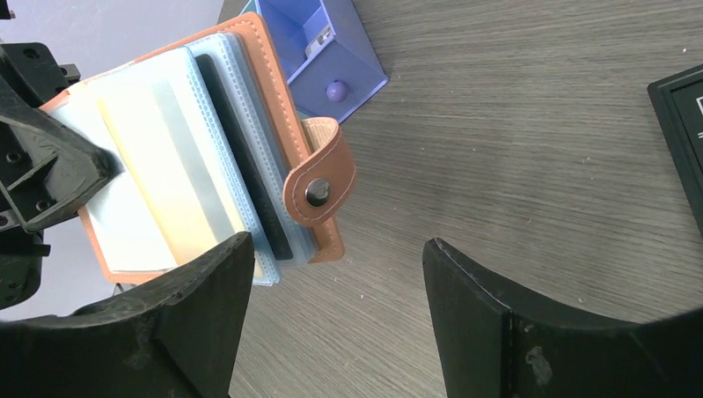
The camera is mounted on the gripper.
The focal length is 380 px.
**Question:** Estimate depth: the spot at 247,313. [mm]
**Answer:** 418 mm

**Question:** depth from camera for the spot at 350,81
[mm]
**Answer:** 336 mm

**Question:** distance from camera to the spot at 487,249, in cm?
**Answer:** 25.3 cm

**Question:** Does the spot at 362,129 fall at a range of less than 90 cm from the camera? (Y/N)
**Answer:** Y

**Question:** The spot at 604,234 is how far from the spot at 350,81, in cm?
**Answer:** 22.5 cm

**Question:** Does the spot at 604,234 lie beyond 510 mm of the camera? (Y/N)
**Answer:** N

